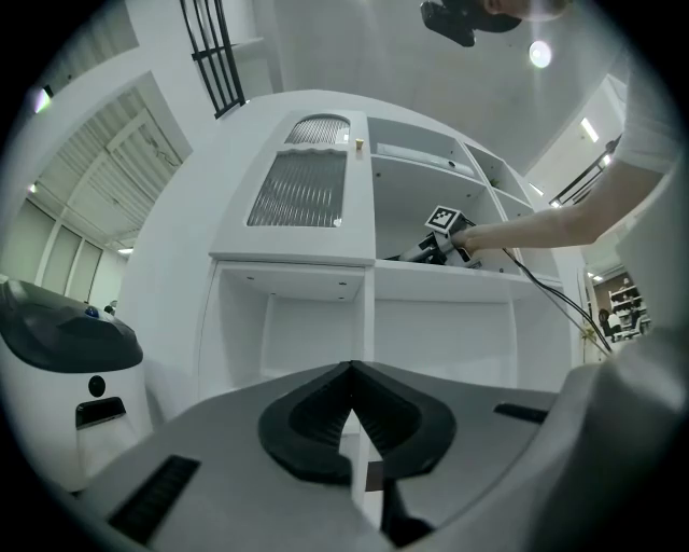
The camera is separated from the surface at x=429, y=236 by 35.4 centimetres.
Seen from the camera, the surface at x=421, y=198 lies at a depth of 48.2 centimetres.
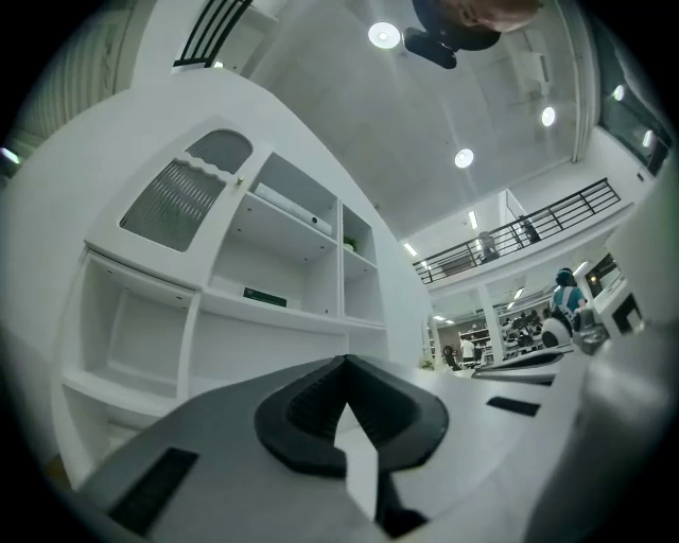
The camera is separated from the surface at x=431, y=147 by 289.4 centimetres.
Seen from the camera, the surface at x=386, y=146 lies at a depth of 309.9 centimetres.
